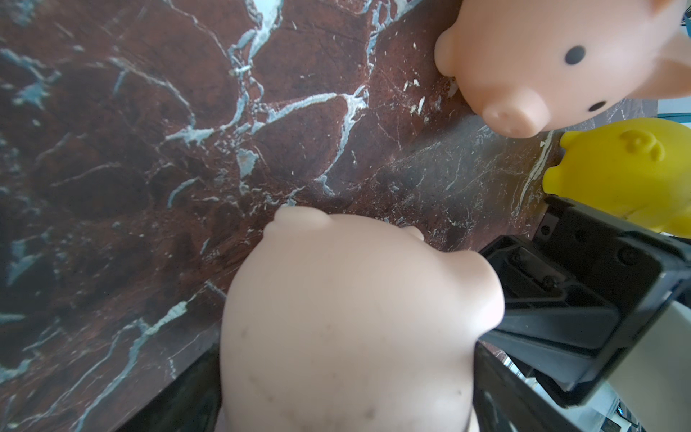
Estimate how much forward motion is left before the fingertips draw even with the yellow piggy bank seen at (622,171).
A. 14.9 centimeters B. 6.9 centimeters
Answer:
A. 14.9 centimeters
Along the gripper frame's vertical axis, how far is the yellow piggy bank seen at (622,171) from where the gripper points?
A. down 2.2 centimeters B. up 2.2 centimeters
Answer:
B. up 2.2 centimeters
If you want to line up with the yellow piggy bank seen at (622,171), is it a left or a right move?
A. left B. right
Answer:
B. right
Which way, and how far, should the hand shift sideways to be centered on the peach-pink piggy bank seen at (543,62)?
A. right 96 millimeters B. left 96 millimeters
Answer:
A. right 96 millimeters
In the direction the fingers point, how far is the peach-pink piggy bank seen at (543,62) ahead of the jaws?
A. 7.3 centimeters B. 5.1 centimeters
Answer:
A. 7.3 centimeters
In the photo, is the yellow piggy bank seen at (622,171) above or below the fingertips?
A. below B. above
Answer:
B. above
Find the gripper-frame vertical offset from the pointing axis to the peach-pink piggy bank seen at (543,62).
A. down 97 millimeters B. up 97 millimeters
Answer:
B. up 97 millimeters
